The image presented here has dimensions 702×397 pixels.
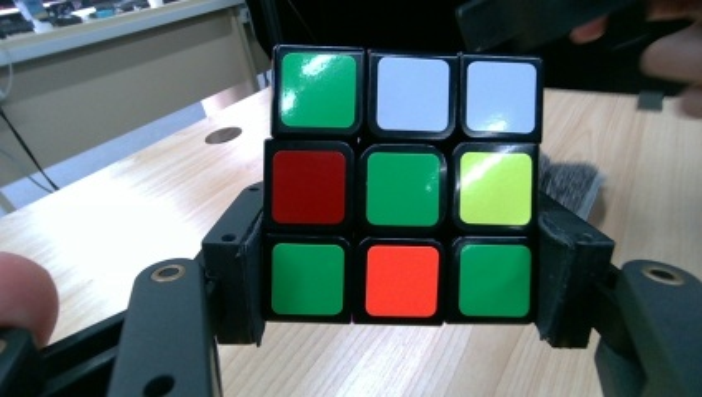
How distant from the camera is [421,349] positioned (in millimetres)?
191

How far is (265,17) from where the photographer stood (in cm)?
141.1

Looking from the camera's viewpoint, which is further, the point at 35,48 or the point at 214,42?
the point at 214,42

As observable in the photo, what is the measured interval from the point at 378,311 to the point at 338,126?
43 millimetres

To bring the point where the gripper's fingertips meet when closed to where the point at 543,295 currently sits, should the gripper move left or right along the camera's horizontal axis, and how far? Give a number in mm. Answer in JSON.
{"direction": "right", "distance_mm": 33}

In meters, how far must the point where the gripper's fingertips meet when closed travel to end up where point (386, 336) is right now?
0.116

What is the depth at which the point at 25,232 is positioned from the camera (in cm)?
34.2

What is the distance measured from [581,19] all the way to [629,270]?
0.083m

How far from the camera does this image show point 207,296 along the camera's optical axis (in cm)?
6.7

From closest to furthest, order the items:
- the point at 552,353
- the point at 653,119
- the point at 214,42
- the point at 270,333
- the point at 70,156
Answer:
the point at 552,353, the point at 270,333, the point at 653,119, the point at 70,156, the point at 214,42

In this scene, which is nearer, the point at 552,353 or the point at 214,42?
the point at 552,353

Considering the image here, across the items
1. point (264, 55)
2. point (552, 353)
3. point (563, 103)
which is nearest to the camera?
point (552, 353)

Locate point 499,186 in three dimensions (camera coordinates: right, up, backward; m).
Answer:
(0.033, 0.003, -0.080)

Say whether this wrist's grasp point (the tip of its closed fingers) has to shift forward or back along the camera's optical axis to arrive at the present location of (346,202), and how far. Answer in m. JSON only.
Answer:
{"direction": "back", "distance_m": 0.031}

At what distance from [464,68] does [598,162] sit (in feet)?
0.963

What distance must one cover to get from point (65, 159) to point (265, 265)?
1558 millimetres

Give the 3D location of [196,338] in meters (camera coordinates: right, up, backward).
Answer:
(-0.023, -0.021, -0.054)

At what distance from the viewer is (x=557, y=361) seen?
176 mm

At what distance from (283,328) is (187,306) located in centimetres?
16.5

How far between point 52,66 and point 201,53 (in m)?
0.561

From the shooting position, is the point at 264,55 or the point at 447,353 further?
the point at 264,55

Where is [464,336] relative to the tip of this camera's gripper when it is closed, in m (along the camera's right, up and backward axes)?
(0.052, -0.073, -0.082)

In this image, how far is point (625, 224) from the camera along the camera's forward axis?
9.60 inches

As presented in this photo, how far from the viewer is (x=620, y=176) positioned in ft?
0.938

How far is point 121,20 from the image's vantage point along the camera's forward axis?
1295mm

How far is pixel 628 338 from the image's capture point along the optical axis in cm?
6.3

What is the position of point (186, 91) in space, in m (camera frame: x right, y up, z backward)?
(-0.725, 0.471, -1.579)
